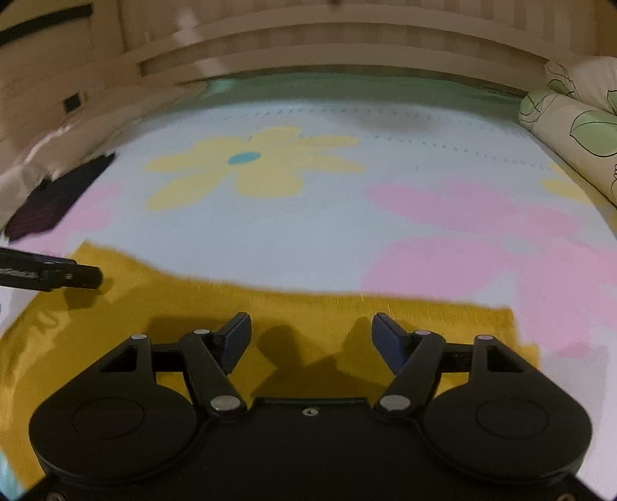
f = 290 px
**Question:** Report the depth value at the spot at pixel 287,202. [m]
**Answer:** 0.275 meters

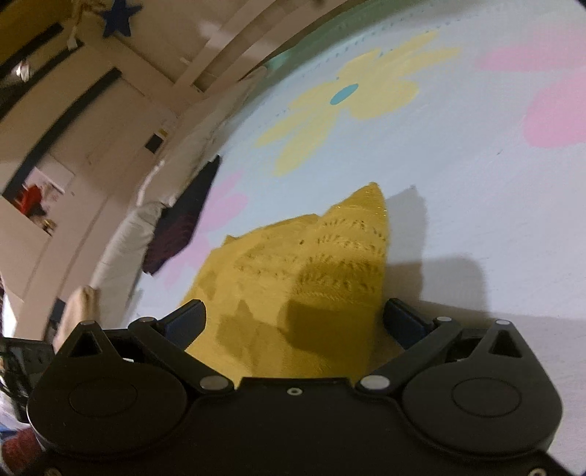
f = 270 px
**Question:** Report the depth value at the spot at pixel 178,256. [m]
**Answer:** 0.458 meters

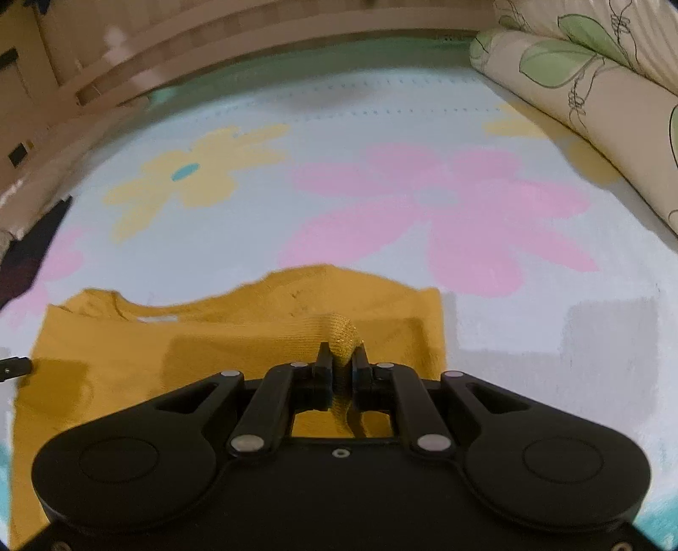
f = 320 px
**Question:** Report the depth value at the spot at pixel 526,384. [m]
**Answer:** 0.151 meters

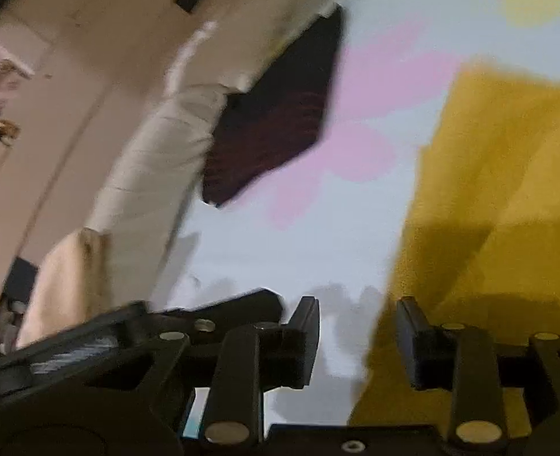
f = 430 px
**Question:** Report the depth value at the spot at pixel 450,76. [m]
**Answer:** 0.285 meters

